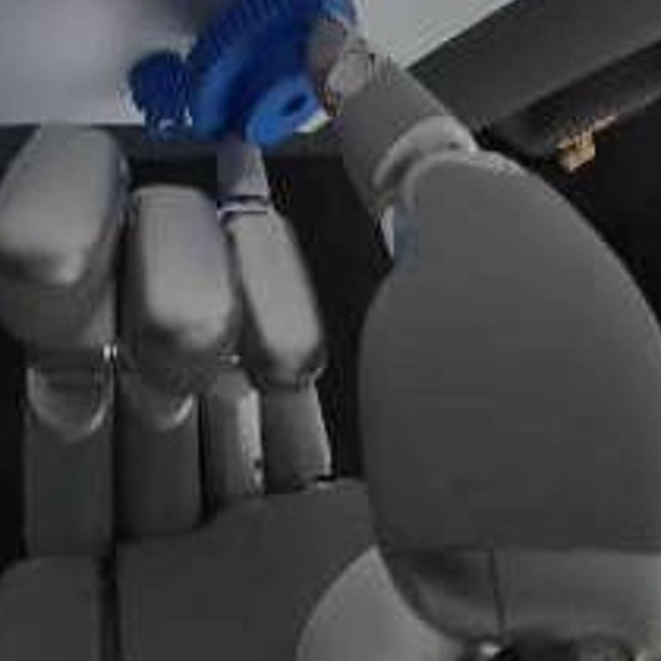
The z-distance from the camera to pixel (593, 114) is 113.1 cm.
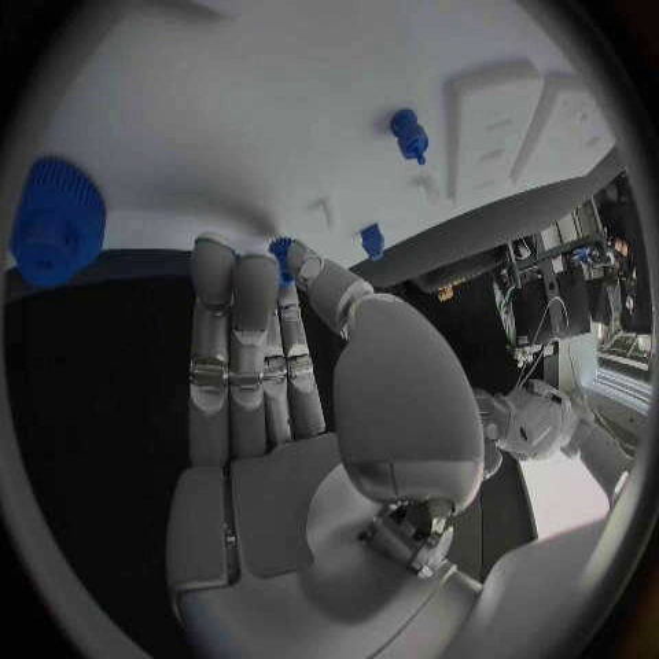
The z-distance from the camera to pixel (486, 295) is 209.3 cm.
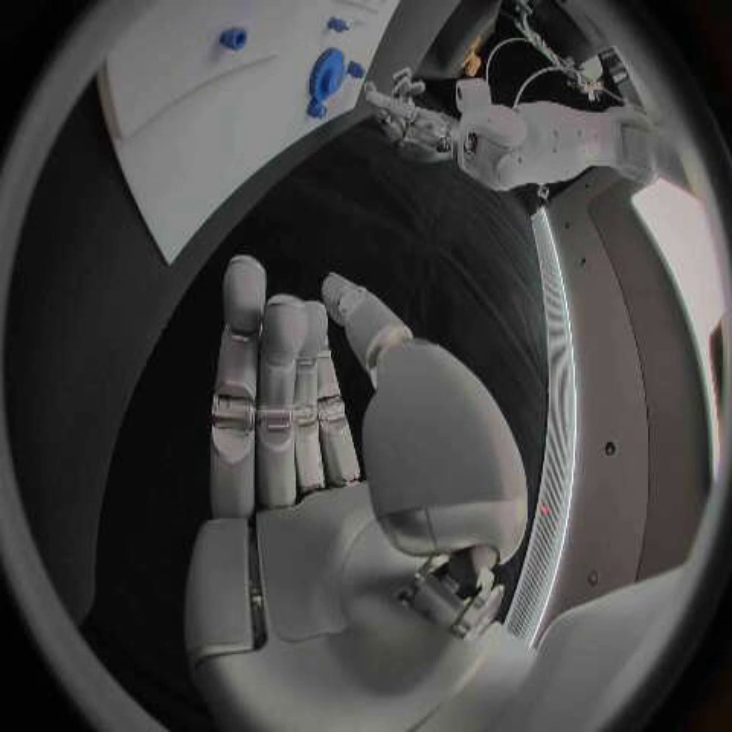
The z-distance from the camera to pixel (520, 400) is 102.0 cm.
